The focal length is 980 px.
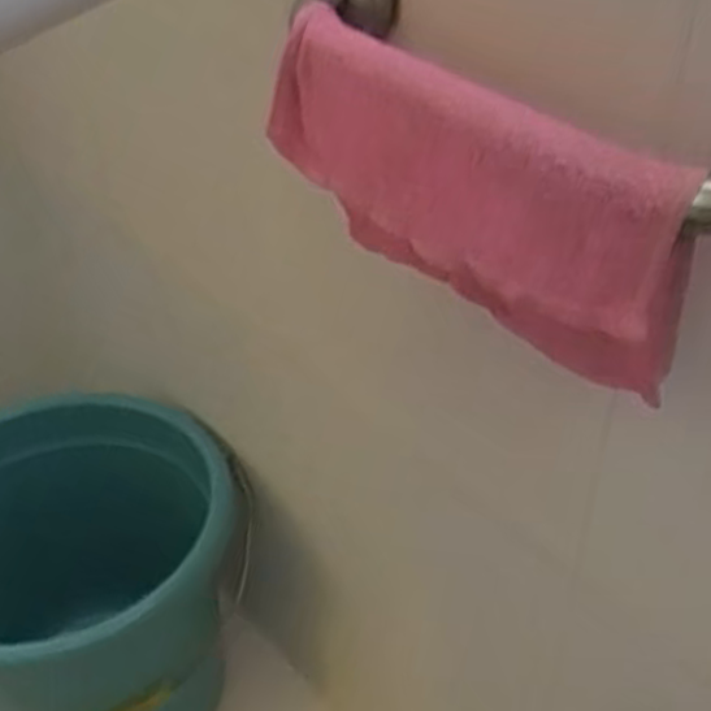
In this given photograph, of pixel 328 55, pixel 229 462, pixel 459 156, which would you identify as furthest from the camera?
pixel 229 462

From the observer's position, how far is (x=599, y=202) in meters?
0.389

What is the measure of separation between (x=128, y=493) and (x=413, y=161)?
69.5 centimetres

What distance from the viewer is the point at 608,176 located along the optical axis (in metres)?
0.384

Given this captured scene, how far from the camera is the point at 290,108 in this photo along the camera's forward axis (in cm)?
52.9

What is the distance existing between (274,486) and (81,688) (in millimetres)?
264

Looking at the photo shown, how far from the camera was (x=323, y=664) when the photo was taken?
3.514ft

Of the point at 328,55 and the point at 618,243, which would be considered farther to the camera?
the point at 328,55

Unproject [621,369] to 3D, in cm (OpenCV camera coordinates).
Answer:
(12.1, 0.6, 44.1)

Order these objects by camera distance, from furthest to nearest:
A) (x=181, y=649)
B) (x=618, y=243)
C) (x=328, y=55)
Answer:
1. (x=181, y=649)
2. (x=328, y=55)
3. (x=618, y=243)

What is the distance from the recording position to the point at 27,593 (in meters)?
1.025

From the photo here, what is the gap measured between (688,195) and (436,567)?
2.073ft

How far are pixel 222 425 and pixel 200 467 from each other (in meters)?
0.055

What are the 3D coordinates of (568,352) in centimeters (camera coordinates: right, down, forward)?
(10.0, -0.1, 45.6)

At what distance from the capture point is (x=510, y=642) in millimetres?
949

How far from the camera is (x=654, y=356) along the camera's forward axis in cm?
43.0

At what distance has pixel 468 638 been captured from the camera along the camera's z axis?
0.976 metres

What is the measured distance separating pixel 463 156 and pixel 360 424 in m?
0.467

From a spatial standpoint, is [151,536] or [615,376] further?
[151,536]

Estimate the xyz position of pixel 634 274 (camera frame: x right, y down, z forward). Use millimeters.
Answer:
(115, -33, 403)

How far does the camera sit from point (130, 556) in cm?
102.7

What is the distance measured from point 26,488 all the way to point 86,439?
0.263 ft

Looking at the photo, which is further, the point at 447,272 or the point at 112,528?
the point at 112,528
